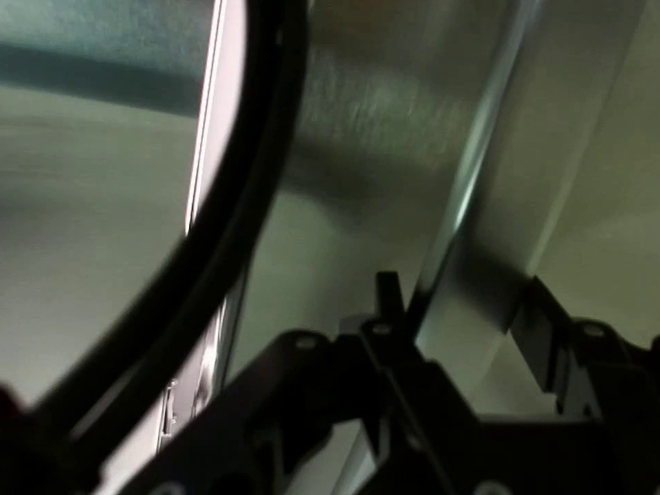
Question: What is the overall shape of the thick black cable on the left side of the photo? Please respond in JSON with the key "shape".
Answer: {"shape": "curved"}

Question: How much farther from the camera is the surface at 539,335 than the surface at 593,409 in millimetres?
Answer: The difference in camera distance, the surface at 539,335 minus the surface at 593,409, is 48 mm.

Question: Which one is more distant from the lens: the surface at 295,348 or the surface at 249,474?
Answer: As for the surface at 295,348 and the surface at 249,474, the farther away is the surface at 295,348.

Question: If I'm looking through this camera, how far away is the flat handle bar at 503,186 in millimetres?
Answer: The distance between the lens and the flat handle bar at 503,186 is 128 mm.

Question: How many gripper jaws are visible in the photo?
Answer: Two gripper jaws are visible.

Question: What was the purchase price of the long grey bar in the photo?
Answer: The photo cannot show that.

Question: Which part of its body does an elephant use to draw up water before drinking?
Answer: Its trunk

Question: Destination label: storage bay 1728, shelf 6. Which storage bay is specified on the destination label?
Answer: Storage bay 1728

